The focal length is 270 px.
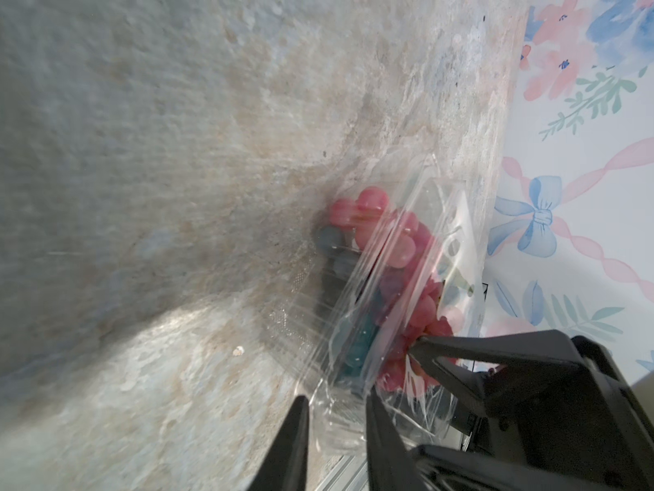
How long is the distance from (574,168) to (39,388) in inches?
25.86

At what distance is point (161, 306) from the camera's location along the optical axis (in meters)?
0.110

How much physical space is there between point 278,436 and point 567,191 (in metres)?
0.606

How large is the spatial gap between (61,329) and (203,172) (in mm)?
66

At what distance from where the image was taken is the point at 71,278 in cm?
8.9

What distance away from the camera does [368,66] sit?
0.563ft

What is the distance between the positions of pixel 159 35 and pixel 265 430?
183mm

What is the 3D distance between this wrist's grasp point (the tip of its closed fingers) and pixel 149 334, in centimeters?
7.7

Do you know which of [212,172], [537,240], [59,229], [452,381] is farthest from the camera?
[537,240]

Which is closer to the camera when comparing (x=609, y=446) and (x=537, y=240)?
(x=609, y=446)

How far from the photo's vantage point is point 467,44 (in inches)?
10.74

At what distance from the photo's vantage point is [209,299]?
0.406 ft

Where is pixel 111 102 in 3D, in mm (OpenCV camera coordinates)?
(-66, -41, 89)

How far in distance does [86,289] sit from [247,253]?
5.8 cm

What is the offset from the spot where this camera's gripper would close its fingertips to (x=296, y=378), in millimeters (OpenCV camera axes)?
(-24, 28, 82)

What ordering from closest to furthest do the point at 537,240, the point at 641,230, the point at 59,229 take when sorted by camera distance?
the point at 59,229, the point at 641,230, the point at 537,240

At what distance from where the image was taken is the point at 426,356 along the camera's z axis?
14.0cm

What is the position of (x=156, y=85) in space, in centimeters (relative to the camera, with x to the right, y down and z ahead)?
(-5.7, -5.0, 9.6)

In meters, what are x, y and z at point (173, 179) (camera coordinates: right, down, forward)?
(-0.057, -0.023, 0.105)

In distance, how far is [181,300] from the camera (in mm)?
115

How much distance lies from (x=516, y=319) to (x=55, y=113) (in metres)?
0.700

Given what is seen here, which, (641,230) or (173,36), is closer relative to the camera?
(173,36)

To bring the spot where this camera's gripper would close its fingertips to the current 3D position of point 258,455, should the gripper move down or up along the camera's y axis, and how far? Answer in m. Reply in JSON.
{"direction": "down", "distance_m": 0.066}

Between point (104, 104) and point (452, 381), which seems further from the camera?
point (452, 381)

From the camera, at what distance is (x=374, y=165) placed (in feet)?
0.642

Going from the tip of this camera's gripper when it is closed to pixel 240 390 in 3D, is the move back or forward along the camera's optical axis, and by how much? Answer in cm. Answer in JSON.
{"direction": "forward", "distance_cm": 5.1}

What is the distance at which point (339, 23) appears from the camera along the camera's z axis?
148mm
